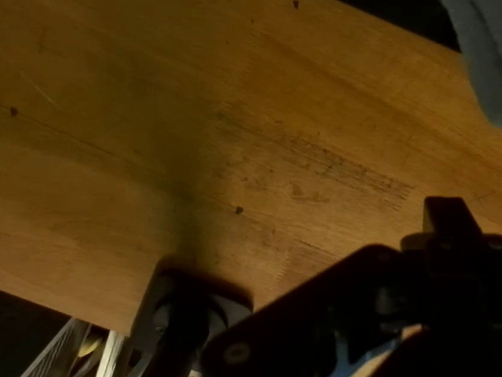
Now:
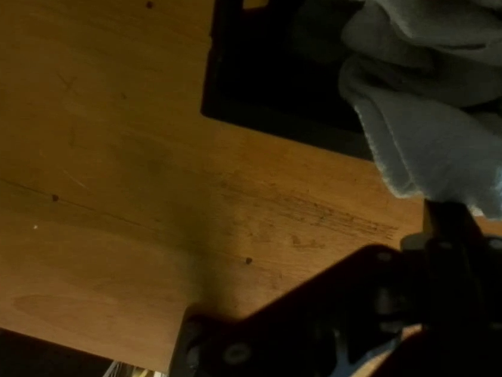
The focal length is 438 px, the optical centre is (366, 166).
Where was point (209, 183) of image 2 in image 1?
[204, 113]
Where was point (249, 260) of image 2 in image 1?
[240, 210]
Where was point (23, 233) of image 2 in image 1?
out of view
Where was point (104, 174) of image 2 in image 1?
[78, 88]
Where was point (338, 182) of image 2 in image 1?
[355, 127]
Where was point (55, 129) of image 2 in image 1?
[22, 26]
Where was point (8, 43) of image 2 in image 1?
out of view
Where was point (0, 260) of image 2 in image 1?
out of view
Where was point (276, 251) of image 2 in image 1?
[272, 201]
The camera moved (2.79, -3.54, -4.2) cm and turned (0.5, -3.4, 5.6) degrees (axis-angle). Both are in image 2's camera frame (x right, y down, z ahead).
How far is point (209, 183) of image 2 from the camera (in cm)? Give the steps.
Match in image 1: (204, 113)
Lens distortion: small
With the camera's turn undone = (204, 113) rotated by (-0.5, 3.4, -5.6) degrees = (229, 132)
Shift in y = 132 - 183 = -51 px
Pixels from centre = 132 - 166 = -34 px
Depth = (focal length · move down - pixels from centre · move ahead) / shift = (438 · (-3.54) - (-34) · (-4.2)) / (-51) = (-1550.52 - 142.8) / (-51) = -1693.32 / (-51) = 33.2 cm
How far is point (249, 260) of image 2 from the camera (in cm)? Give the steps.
Match in image 1: (240, 210)
Lens distortion: small
With the camera's turn undone = (240, 210) rotated by (-0.5, 3.4, -5.6) degrees = (273, 224)
Shift in y = 224 - 260 = -36 px
Pixels from centre = 224 - 166 = 58 px
Depth = (focal length · move down - pixels from centre · move ahead) / shift = (438 · (-3.54) - 58 · (-4.2)) / (-36) = (-1550.52 - (-243.6)) / (-36) = -1306.92 / (-36) = 36.3 cm
